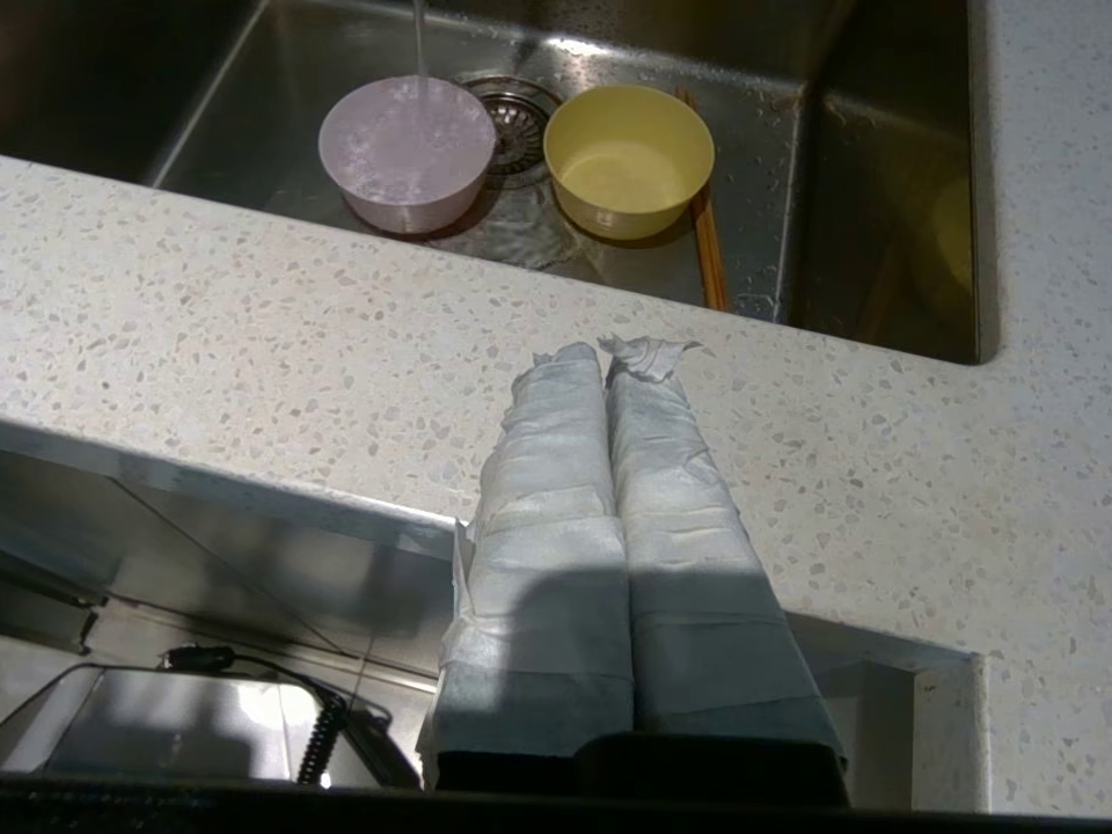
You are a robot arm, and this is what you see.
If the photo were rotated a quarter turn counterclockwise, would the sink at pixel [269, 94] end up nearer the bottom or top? bottom
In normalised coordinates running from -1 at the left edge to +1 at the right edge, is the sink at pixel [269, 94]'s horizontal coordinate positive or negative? negative
